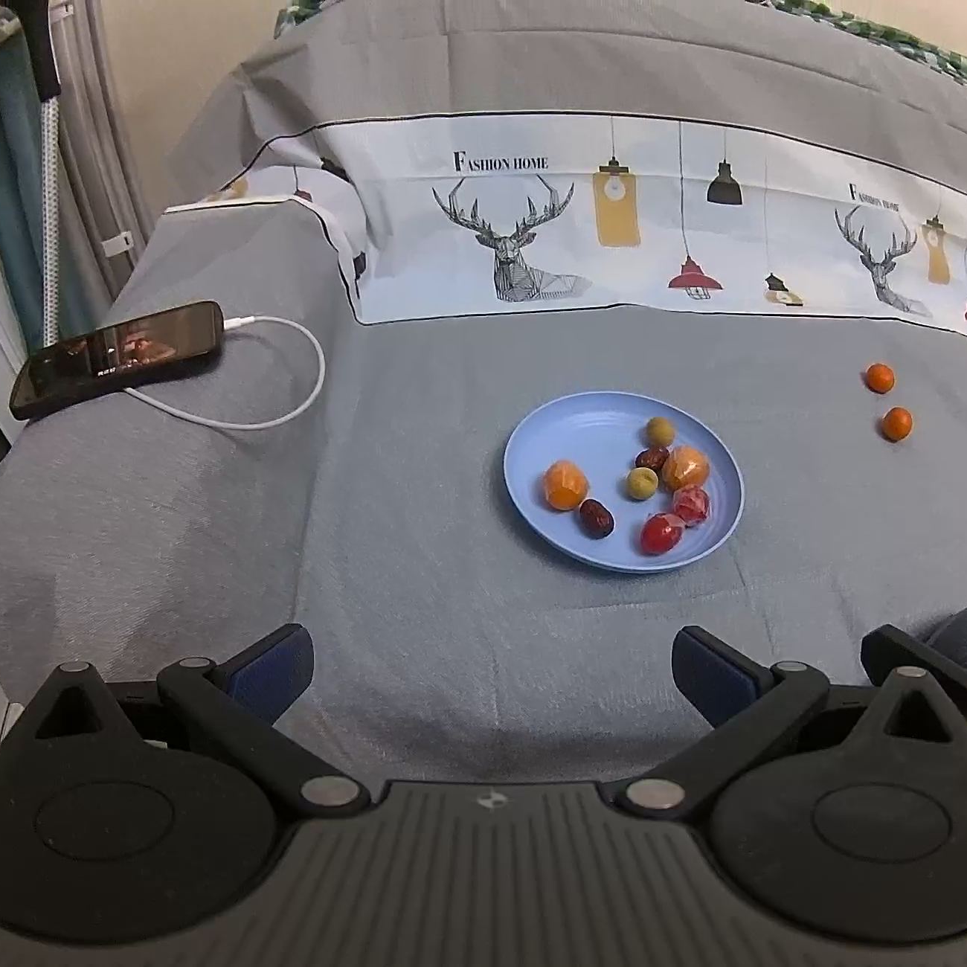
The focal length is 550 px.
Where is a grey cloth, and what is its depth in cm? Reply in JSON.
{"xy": [130, 538], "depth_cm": 23.6}
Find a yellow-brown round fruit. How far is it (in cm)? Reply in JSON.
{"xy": [643, 481], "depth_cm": 42.9}
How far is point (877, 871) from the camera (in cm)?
3.8
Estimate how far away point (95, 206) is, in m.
0.63
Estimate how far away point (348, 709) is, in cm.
33.4
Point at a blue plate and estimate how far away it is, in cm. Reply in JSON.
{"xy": [596, 431], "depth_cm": 48.8}
